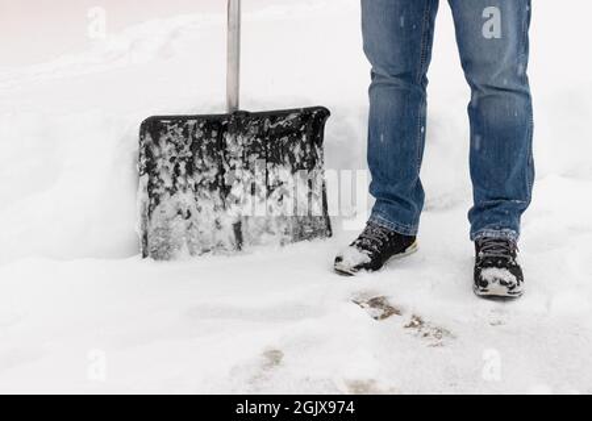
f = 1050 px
[request] Estimate the distance that separates the boot sole located at x=391, y=259 and the jean cuff located at x=392, y=225. [metres]
[reply] The estimated distance from the jean cuff located at x=392, y=225 to the boot sole located at x=391, y=259 is 0.1 m.
